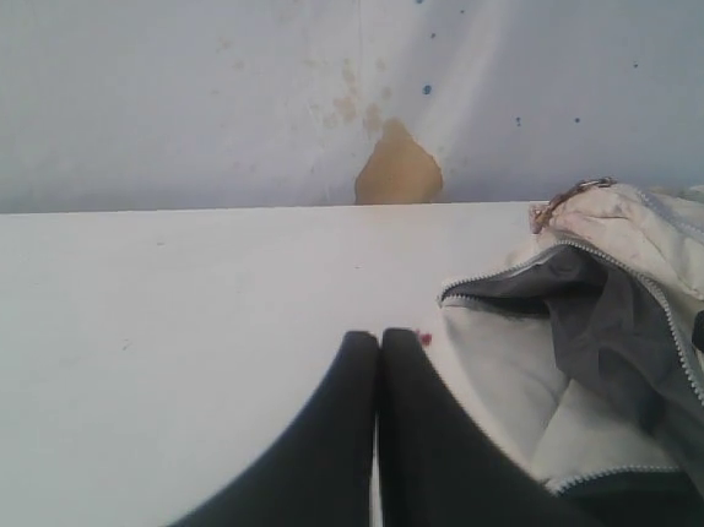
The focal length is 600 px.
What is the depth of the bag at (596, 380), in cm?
36.6
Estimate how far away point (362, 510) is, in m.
0.062
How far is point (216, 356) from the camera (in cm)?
48.5
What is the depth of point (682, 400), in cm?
30.3
